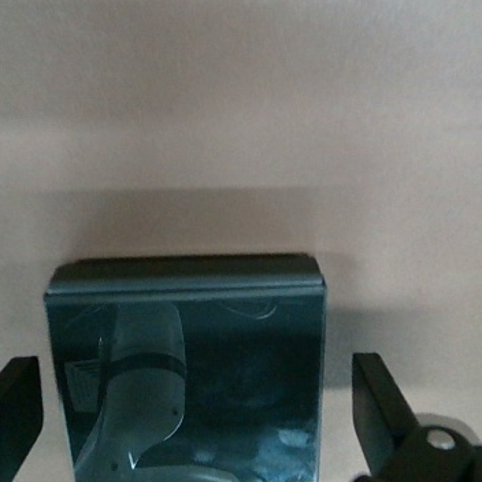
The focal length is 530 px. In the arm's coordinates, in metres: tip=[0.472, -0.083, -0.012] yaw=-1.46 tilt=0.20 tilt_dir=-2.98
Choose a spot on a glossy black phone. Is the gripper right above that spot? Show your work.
Glossy black phone: pixel (184, 374)
Spot straight below the gripper: (197, 364)
Error right in the image ~ -0.002 m
Error up in the image ~ 0.015 m
Image right, in the arm's axes = (cos(yaw), sin(yaw)) = (cos(-1.46), sin(-1.46)) = (0.111, -0.994)
Image up, in the arm's axes = (-sin(yaw), cos(yaw)) = (0.994, 0.111)
Move = error right * image right + error up * image up = -0.002 * (0.111, -0.994) + 0.015 * (0.994, 0.111) = (0.015, 0.004) m
Goal = tip + move = (0.472, -0.083) + (0.015, 0.004) = (0.487, -0.079) m
Length of the move = sqrt(0.015**2 + 0.004**2) = 0.016 m
Lined up (within 0.02 m)? 0.016 < 0.02, so yes
